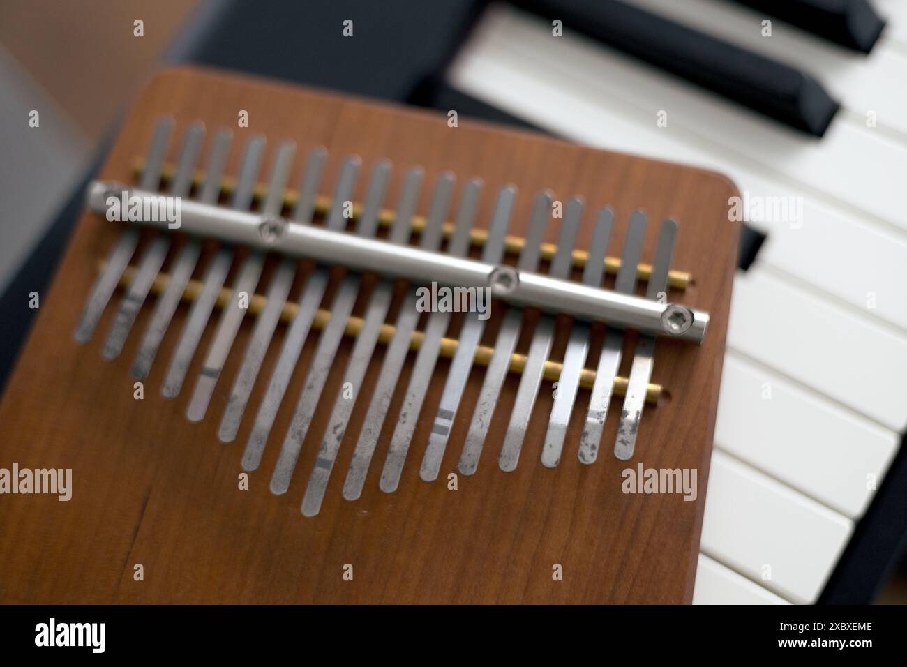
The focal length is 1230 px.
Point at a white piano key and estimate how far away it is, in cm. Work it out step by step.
Position in the image: (801, 437)
Edges: (722, 390), (880, 481)
Apparent size = √((880 − 722)² + (481 − 390)²) = 182 px
Real size ≈ 4.0 cm
Distance = focal length × real size ÷ apparent size = 1230 × 4.0 ÷ 182 = 27.0 cm
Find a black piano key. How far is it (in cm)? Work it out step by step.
Position in the image: (488, 112)
Edges: (420, 83), (758, 249)
Apparent size = √((758 − 420)² + (249 − 83)²) = 377 px
Real size ≈ 9.3 cm
Distance = focal length × real size ÷ apparent size = 1230 × 9.3 ÷ 377 = 30.3 cm
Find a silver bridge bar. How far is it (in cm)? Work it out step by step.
Position in the image: (422, 267)
Edges: (91, 194), (703, 326)
Apparent size = √((703 − 91)² + (326 − 194)²) = 626 px
Real size ≈ 13.2 cm
Distance = focal length × real size ÷ apparent size = 1230 × 13.2 ÷ 626 = 25.9 cm
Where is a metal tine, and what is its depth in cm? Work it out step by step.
Position in the image: (365, 347)
Edges: (308, 515), (422, 169)
Apparent size = √((422 − 308)² + (515 − 169)²) = 364 px
Real size ≈ 7.6 cm
Distance = focal length × real size ÷ apparent size = 1230 × 7.6 ÷ 364 = 25.7 cm
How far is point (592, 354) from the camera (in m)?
0.256
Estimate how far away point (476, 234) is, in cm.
26.5
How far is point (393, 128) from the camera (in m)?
0.279
